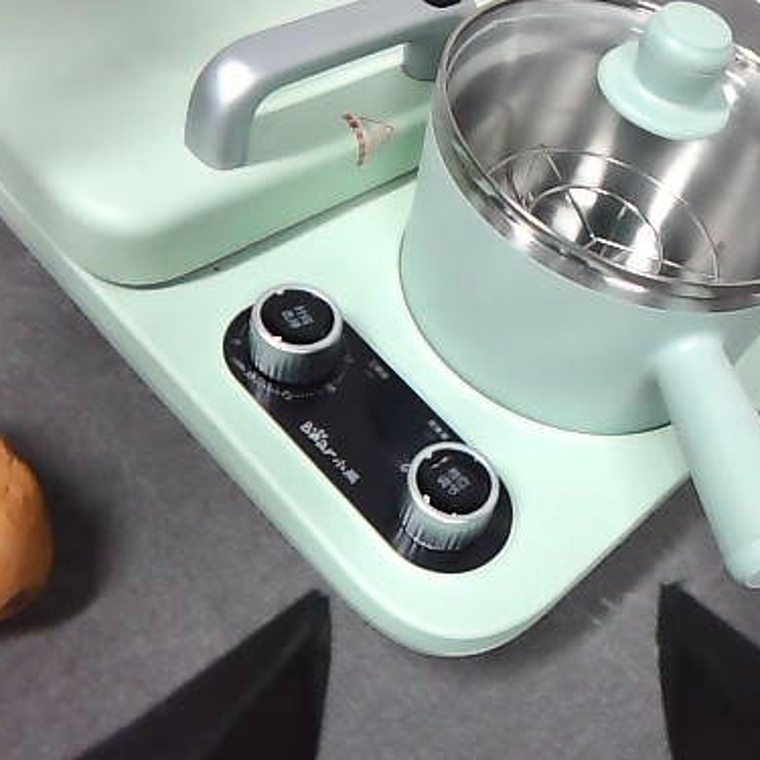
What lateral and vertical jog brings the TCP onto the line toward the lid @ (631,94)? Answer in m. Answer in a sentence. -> The planar move that aligns the end effector with the lid @ (631,94) is 0.046 m right and 0.057 m up.
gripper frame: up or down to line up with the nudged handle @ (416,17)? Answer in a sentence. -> For pointing at the nudged handle @ (416,17), the required vertical shift in the tool frame is up.
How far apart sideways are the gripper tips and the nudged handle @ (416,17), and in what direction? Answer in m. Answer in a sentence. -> The lateral offset of the nudged handle @ (416,17) from the gripper fingertips is 0.031 m left.
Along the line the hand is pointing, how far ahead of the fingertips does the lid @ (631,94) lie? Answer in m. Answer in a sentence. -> Ignoring sideways offset, the lid @ (631,94) is ahead of the fingertips along the gripper's pointing direction by 0.222 m.
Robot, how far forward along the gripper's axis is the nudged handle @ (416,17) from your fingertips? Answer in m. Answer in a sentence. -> In the pointing direction, the distance still to close between the jaws and the nudged handle @ (416,17) is 0.297 m.
